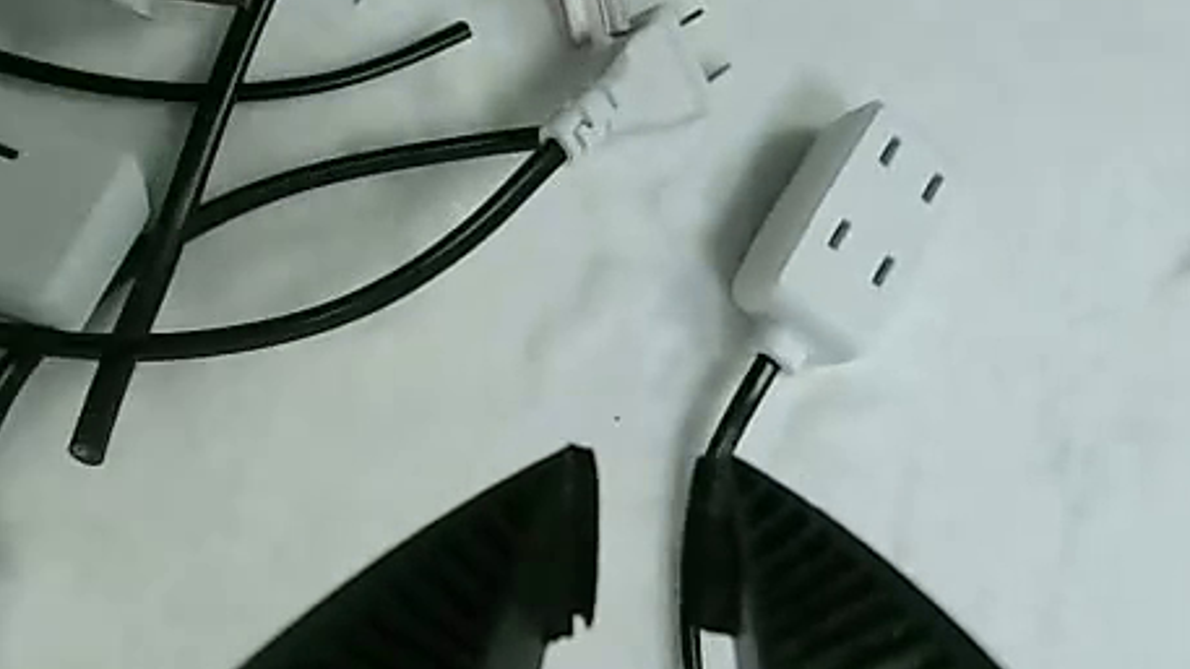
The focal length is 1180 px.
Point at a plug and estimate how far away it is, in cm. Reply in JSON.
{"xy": [831, 266], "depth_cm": 23.1}
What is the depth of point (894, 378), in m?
0.25
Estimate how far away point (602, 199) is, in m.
0.23
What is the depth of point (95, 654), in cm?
19.2
